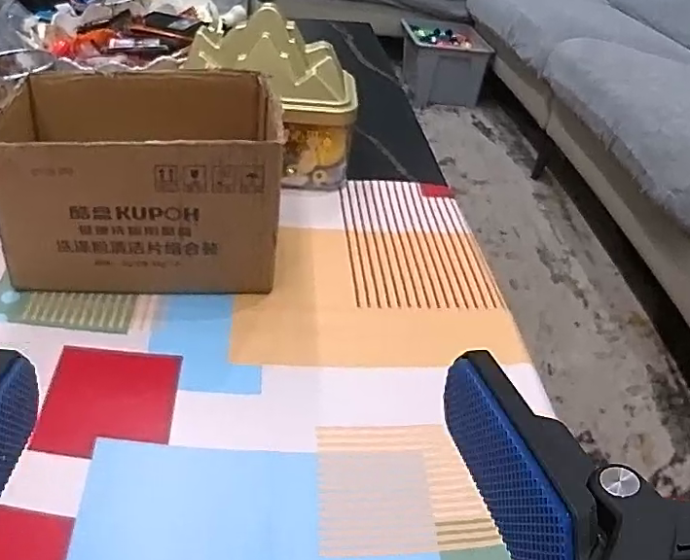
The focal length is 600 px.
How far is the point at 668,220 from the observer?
987 mm

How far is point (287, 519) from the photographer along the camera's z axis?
356 millimetres

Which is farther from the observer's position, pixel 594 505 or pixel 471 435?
pixel 471 435

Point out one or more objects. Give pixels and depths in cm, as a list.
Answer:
- gold mountain-shaped tin (292, 83): 59.7 cm

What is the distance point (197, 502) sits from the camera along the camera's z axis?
1.167ft

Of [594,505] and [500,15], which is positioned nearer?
[594,505]

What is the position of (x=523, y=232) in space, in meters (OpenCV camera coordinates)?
(0.421, -0.100, 1.372)

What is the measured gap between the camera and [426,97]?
1902mm

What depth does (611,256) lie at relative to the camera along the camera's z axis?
1333 millimetres

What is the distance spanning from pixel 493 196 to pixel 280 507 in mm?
1246

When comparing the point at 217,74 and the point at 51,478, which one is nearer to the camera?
the point at 51,478

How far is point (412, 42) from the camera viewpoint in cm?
187.3

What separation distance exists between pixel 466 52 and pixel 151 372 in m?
1.673

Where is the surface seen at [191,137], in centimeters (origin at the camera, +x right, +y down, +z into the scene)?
(-14.8, -13.7, 55.7)

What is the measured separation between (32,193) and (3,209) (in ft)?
0.107

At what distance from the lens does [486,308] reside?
540 mm

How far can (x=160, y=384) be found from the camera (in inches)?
16.77

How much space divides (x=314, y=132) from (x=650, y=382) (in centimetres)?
81.9
